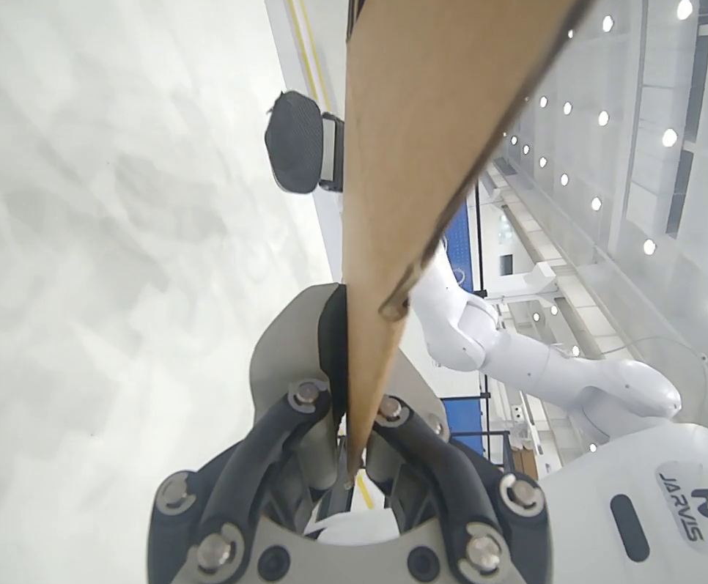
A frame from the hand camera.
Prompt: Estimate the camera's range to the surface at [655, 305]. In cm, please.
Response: 445.7

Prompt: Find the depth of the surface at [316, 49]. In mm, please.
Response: 2723

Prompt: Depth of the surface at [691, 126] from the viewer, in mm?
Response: 3629

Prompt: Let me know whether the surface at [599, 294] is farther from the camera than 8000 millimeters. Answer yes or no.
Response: no

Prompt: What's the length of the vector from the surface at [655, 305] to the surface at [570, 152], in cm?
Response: 283.9

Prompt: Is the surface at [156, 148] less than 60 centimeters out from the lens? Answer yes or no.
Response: yes

